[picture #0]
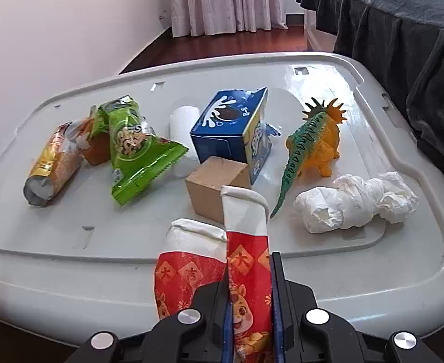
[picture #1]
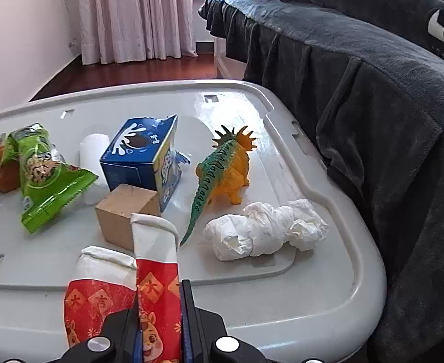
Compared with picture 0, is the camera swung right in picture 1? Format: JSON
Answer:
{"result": "yes"}
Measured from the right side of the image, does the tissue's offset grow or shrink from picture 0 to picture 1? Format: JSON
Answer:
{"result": "grow"}
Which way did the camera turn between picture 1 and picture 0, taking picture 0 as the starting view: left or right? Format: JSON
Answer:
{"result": "right"}
